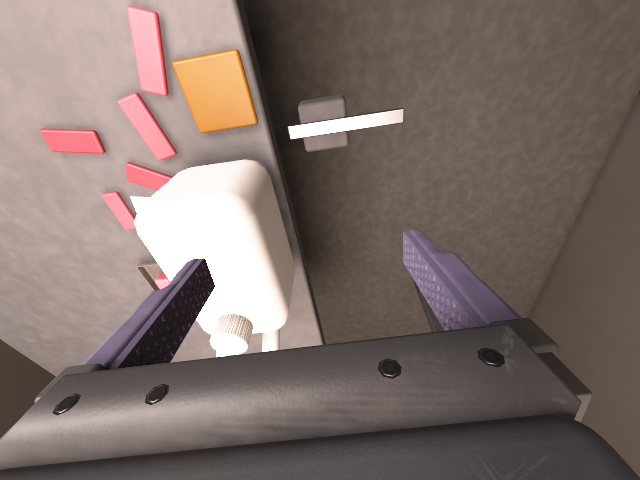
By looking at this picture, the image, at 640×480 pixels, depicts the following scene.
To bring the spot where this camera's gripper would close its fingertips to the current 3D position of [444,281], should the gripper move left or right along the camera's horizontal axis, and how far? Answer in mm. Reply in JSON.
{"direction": "right", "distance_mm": 56}

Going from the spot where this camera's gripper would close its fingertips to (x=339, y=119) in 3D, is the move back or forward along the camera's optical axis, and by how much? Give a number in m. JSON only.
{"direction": "forward", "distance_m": 0.345}

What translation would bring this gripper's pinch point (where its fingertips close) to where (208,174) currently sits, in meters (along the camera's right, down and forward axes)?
(-0.207, -0.138, 0.362)

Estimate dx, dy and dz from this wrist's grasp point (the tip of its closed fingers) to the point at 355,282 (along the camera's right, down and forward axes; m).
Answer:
(0.255, 0.284, 1.692)

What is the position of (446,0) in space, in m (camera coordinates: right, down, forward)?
(0.461, -0.873, 0.968)

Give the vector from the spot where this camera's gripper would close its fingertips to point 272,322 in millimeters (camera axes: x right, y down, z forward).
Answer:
(-95, 169, 427)

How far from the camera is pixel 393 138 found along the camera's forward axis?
1.262 m

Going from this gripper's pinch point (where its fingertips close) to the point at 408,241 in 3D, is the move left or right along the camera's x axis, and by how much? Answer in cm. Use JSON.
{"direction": "right", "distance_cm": 5.4}

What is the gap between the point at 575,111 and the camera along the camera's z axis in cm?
117.4

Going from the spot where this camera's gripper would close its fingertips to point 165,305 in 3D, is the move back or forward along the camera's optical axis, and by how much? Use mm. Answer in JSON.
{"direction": "back", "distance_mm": 40}

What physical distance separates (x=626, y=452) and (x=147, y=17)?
2515 mm

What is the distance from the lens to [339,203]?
1478mm

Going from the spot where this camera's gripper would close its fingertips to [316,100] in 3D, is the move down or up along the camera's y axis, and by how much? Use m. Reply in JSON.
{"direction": "up", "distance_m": 0.274}

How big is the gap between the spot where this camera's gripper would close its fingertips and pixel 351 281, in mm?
1725

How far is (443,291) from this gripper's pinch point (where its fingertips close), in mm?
77

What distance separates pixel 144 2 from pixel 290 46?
0.740 m

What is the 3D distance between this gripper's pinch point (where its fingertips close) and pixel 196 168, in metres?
0.502

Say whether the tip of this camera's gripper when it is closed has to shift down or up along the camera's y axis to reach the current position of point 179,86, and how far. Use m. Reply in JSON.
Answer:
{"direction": "up", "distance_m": 0.312}

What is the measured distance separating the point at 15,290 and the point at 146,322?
4.094 feet

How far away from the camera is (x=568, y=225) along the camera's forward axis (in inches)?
60.07
